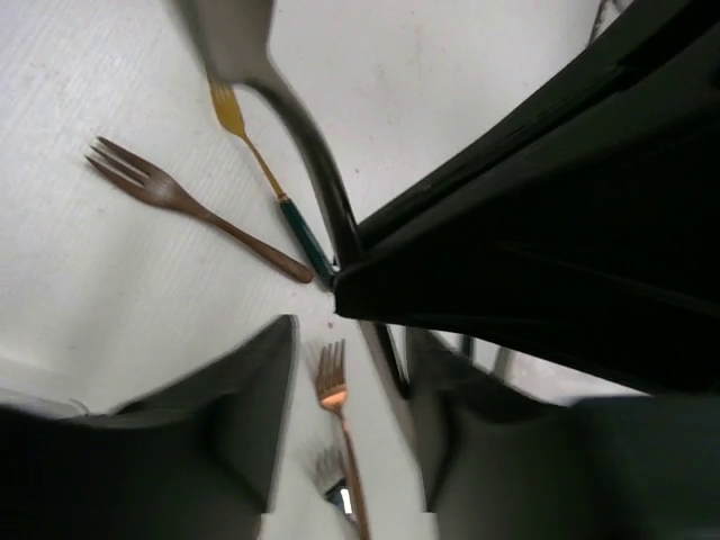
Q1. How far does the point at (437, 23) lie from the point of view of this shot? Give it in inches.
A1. I'd estimate 16.5in.

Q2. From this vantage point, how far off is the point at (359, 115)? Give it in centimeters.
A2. Estimated at 36.8cm.

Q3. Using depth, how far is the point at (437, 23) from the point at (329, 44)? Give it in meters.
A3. Straight line: 0.133m.

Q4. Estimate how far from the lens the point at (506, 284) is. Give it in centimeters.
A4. Close to 8.6cm.

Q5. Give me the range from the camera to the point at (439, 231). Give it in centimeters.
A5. Estimated at 7.9cm.

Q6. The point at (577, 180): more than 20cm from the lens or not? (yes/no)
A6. no

